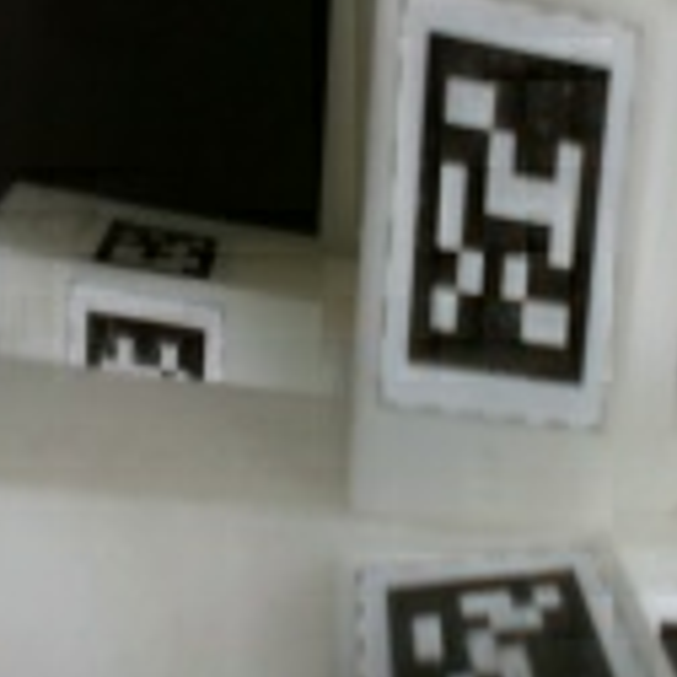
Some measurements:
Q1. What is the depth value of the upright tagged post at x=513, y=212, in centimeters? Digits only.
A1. 8.7

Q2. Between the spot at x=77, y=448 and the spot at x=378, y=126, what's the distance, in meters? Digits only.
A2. 0.039

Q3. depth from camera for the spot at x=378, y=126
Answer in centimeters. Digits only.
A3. 8.5

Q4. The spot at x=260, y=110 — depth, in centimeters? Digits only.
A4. 18.2

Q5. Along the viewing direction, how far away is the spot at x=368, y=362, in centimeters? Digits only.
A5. 8.8

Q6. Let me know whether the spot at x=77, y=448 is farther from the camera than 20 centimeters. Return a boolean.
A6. false

